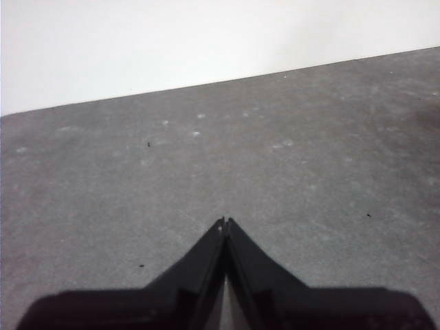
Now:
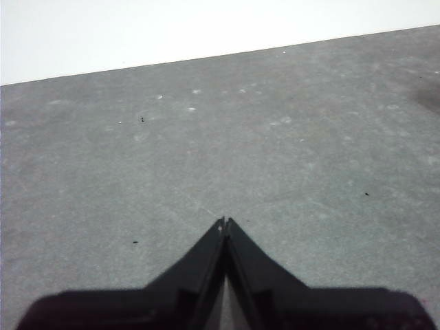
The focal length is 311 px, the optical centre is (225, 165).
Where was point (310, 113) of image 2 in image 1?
[311, 136]
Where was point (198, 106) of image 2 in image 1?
[202, 130]
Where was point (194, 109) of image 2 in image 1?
[198, 133]
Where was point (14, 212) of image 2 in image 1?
[24, 237]
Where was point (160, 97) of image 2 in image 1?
[166, 122]
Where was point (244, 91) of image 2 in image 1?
[247, 115]
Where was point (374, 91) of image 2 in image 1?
[374, 113]
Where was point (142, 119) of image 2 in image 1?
[148, 144]
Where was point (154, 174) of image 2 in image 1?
[160, 197]
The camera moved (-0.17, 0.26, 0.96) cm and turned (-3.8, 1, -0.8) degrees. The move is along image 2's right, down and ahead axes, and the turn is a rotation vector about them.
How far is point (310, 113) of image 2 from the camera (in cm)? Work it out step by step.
Same point in image 1: (311, 136)
Lens distortion: small
Without the rotation = (311, 136) rotated by (3.8, -1, 0.8) degrees = (306, 116)
Parallax in x = 306 - 310 = -4 px, too small to triangulate
Depth ~ 45.0 cm
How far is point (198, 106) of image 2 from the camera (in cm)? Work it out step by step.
Same point in image 1: (202, 130)
Lens distortion: small
Without the rotation = (202, 130) rotated by (3.8, -1, 0.8) degrees = (197, 108)
Parallax in y = 108 - 106 = 2 px, too small to triangulate
Depth ~ 50.7 cm
